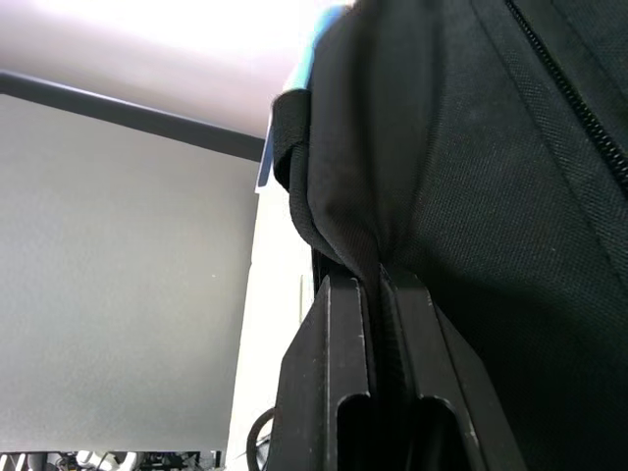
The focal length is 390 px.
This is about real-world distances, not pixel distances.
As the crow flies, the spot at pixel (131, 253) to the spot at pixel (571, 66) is 79 cm.
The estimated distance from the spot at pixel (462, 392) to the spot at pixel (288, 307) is 40 cm.
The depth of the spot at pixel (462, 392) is 6 cm.
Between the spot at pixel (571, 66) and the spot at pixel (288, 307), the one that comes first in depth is the spot at pixel (571, 66).
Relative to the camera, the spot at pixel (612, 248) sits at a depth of 8 cm.
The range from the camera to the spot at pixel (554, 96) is 10 cm.
